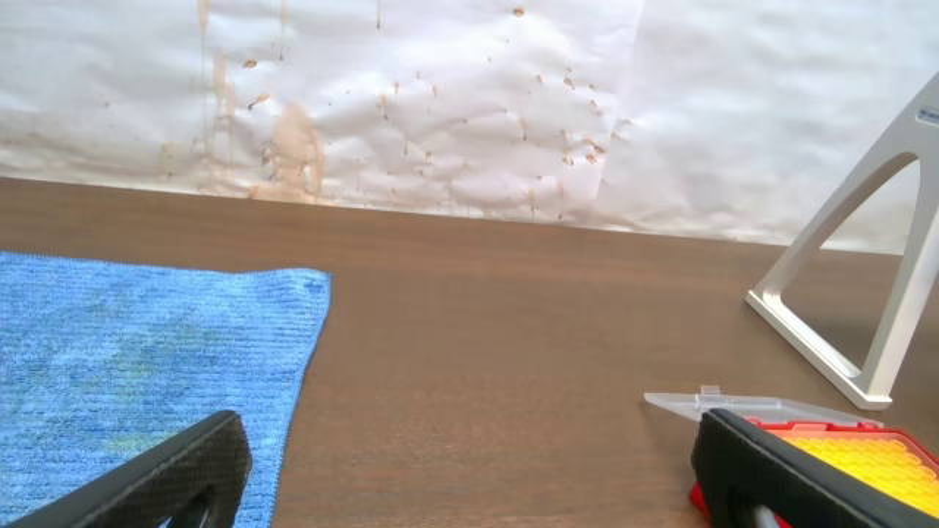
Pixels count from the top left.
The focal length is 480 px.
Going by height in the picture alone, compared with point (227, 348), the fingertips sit lower.
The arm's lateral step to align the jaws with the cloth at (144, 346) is 0.242m left.
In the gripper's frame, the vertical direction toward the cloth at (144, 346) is down.
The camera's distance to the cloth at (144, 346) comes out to 0.342m.
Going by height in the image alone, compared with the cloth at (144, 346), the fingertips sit lower.
